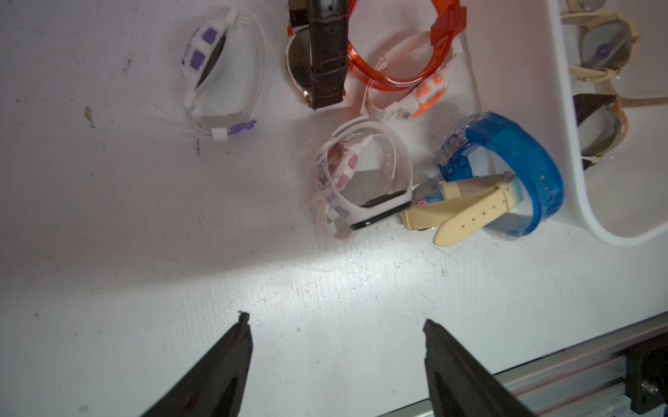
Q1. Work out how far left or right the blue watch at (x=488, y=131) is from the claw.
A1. 8.9 centimetres to the right.

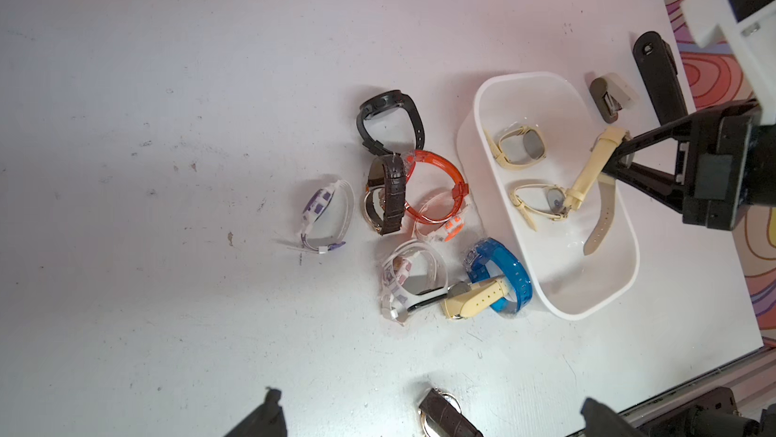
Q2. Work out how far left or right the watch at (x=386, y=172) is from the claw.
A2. 3.5 centimetres to the left.

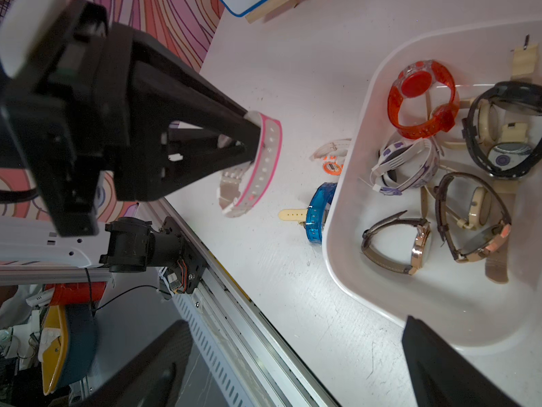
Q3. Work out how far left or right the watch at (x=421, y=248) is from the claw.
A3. 11.6 centimetres to the right.

